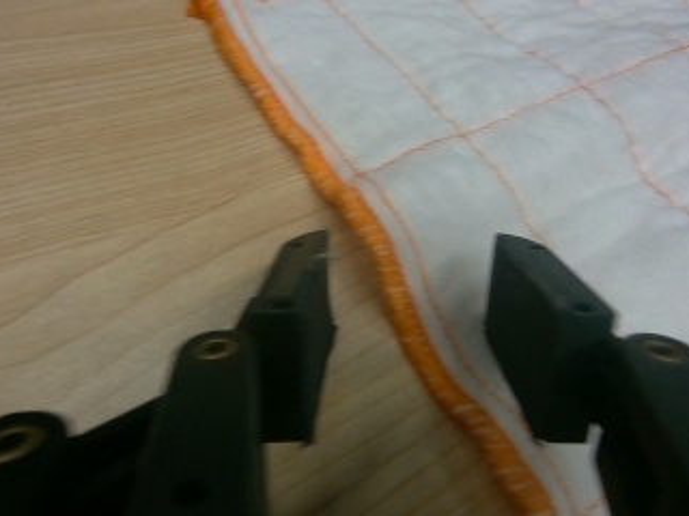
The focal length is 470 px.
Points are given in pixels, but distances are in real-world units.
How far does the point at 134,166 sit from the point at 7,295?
44 mm

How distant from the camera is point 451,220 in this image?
126 millimetres

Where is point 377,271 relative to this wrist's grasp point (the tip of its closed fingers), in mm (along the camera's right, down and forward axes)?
(-7, -4, 4)

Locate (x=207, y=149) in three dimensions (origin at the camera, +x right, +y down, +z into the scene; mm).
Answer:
(-39, -31, 135)

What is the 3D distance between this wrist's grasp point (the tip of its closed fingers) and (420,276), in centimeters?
0.7

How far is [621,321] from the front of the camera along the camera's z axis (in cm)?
11.1

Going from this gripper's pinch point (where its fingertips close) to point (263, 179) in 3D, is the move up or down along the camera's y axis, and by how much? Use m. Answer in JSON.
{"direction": "up", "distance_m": 0.029}

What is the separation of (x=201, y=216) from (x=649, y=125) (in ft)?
0.475

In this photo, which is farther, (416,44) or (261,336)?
(416,44)

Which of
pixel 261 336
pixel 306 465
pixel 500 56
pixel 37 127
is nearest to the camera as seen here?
pixel 261 336

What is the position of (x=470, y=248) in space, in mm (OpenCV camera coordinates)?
(33, -3, 122)

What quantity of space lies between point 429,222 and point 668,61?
125 millimetres

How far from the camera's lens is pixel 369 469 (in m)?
0.094

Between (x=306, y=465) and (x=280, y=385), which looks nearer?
(x=280, y=385)

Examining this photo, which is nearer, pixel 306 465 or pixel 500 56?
pixel 306 465

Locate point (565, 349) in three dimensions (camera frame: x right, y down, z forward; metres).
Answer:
(0.033, 0.014, 0.068)

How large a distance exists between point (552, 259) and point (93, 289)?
10.1 cm

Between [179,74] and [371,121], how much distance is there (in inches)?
2.47

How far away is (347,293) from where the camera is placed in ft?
0.374

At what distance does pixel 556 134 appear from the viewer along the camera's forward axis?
145 millimetres

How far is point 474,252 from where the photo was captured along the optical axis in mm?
122

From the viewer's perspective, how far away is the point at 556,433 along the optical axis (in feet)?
0.240

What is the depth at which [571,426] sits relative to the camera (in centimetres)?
7.2

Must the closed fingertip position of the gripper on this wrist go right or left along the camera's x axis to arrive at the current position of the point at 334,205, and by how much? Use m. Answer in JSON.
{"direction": "left", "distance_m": 0.018}

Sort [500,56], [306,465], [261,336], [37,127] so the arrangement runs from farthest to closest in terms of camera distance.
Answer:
[500,56] > [37,127] > [306,465] > [261,336]

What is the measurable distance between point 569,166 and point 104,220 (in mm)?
132

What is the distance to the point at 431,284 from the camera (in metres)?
0.116
